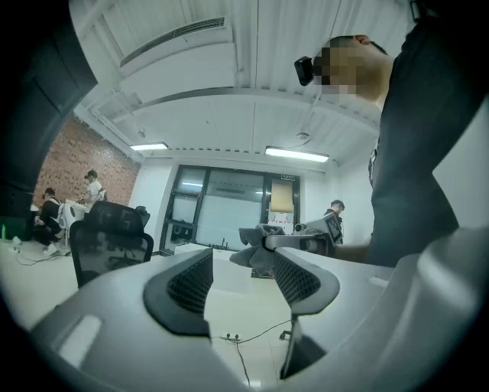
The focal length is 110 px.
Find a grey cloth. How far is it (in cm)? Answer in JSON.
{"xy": [257, 257], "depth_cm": 17.1}
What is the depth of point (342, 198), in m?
2.236
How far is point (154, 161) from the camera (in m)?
3.105
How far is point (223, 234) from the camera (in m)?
2.790
